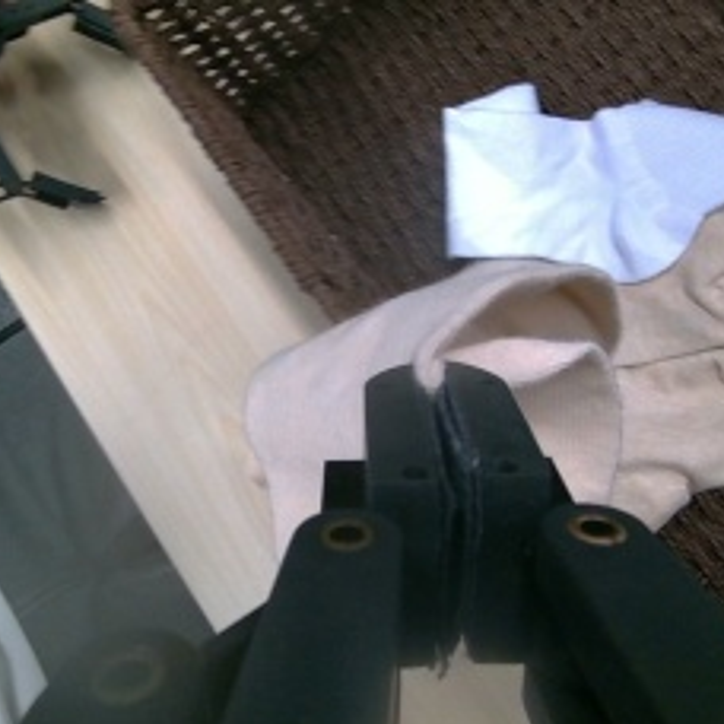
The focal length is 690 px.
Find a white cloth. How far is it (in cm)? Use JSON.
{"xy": [589, 192], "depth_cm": 33.6}
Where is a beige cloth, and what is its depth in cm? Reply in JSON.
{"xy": [643, 369], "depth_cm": 31.7}
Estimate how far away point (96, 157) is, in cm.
41.7
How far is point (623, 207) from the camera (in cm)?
32.8
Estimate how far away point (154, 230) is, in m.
0.406
